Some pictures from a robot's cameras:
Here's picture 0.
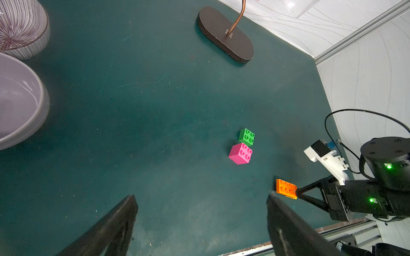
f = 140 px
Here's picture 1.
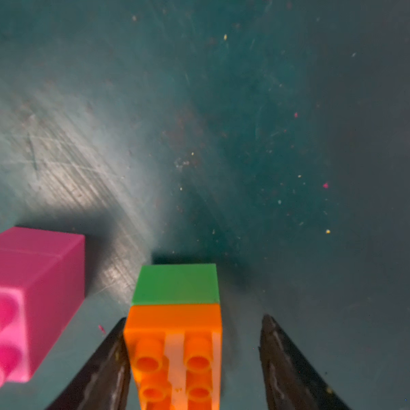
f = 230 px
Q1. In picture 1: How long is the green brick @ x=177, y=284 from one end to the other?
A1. I'd put the green brick @ x=177, y=284 at 0.032 meters.

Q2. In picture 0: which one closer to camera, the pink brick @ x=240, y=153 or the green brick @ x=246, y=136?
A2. The nearer one is the pink brick.

